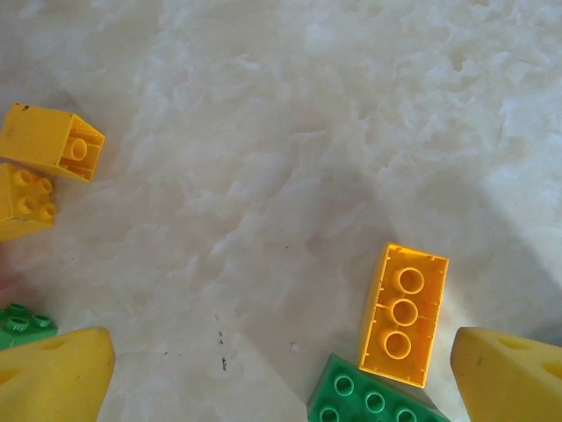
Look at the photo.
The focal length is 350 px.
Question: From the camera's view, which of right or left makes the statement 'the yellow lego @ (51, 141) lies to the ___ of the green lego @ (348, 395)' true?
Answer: left

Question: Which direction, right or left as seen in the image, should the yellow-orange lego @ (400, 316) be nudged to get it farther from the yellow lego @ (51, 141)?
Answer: right

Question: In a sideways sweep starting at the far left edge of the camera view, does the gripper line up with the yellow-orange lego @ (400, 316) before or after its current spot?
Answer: after

